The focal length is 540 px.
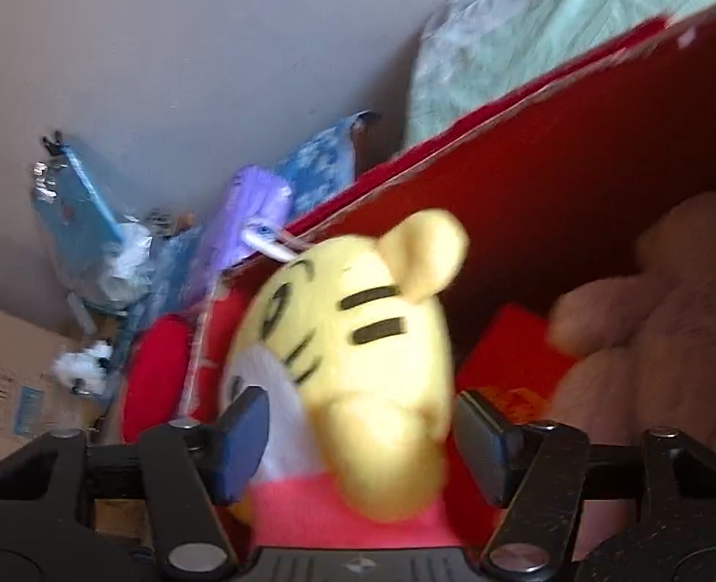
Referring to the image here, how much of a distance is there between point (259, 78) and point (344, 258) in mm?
566

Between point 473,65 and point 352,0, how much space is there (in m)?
0.195

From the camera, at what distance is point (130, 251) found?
34.32 inches

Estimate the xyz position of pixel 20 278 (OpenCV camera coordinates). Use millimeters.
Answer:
(-1002, -28, 1411)

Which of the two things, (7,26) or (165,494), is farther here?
(7,26)

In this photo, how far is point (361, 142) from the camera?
0.589 metres

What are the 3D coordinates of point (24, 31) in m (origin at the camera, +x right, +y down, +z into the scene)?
(-0.485, -0.368, 0.622)

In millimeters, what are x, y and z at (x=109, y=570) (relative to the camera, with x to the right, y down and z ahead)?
(-29, 33, 54)

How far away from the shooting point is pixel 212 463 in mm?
91

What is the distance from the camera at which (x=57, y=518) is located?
0.060 m

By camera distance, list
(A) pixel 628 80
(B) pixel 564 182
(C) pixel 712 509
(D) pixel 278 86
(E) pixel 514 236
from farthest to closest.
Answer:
(D) pixel 278 86 > (E) pixel 514 236 > (B) pixel 564 182 > (A) pixel 628 80 > (C) pixel 712 509

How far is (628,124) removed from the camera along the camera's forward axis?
6.42 inches

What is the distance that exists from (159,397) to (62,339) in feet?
2.244

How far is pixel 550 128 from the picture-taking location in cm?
17.5

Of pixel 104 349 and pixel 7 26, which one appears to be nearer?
pixel 7 26

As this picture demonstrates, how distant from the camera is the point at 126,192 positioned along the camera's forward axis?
0.934 meters

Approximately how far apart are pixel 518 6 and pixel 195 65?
0.430m

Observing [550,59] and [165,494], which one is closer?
[165,494]

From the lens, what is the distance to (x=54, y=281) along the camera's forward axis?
136.4 centimetres

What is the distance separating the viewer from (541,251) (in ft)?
0.758

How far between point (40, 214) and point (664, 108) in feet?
3.914

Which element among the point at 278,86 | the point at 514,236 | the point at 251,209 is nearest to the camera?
the point at 514,236

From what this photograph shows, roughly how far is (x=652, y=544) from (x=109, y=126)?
89.3 cm
